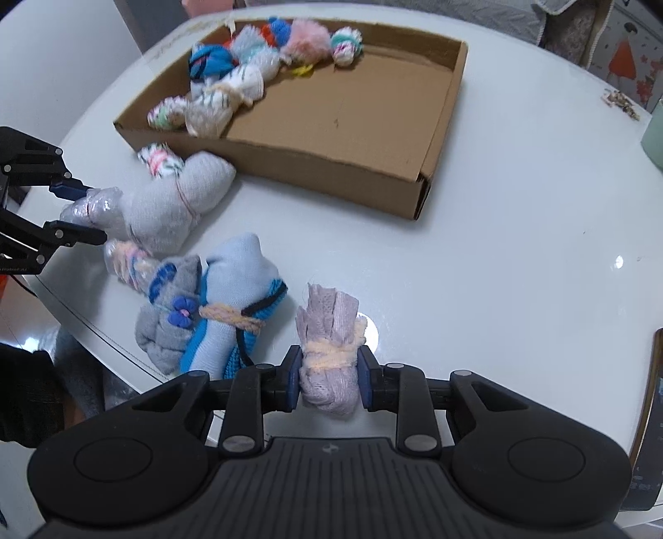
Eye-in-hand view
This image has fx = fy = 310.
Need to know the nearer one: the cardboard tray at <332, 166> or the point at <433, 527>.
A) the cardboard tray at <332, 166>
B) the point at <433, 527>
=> B
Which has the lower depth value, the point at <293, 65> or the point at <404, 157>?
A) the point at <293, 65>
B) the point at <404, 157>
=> B
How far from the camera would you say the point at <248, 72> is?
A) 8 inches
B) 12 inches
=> A
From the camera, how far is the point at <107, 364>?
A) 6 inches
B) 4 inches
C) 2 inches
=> A
